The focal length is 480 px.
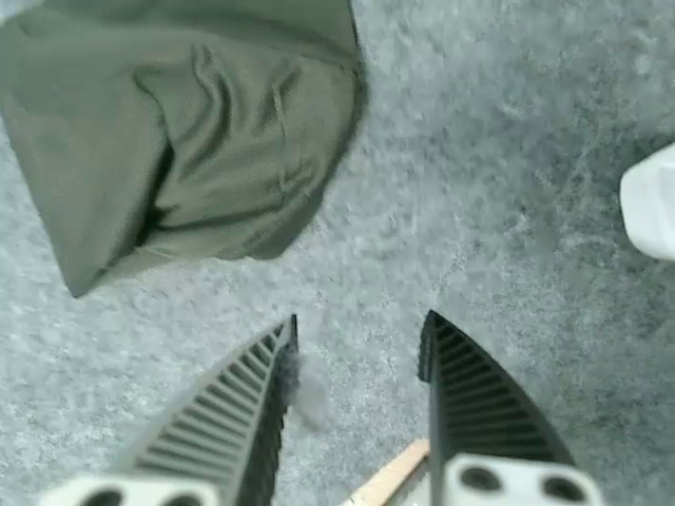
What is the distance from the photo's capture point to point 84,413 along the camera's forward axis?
27.1 cm

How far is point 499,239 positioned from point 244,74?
0.14 m

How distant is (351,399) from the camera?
251mm

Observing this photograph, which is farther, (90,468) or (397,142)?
(90,468)

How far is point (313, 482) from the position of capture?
0.864ft

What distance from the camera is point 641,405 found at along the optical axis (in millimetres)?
239

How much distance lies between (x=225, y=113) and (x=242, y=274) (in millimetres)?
83

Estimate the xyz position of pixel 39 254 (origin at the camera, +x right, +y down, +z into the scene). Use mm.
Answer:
(-161, 0, 260)

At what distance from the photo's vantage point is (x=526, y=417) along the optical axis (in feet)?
0.29

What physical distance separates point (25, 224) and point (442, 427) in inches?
10.12

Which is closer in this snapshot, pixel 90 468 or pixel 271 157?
pixel 271 157

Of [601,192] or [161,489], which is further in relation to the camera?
[601,192]

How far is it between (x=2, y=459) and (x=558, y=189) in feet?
1.12

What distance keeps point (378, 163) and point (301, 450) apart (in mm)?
159

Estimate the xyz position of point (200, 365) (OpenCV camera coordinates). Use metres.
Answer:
(-0.073, 0.061, 0.260)

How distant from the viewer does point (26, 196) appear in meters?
0.26

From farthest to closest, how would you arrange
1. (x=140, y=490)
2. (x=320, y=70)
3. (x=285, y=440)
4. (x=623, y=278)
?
(x=285, y=440)
(x=623, y=278)
(x=320, y=70)
(x=140, y=490)

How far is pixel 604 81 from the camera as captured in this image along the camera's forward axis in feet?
0.71

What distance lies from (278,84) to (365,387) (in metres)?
0.15

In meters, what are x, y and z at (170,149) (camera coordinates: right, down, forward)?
(-0.073, -0.046, 0.211)

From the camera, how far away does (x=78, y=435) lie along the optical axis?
0.899ft

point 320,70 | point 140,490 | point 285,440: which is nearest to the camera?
point 140,490

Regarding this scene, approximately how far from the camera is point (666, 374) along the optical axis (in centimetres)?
23.5
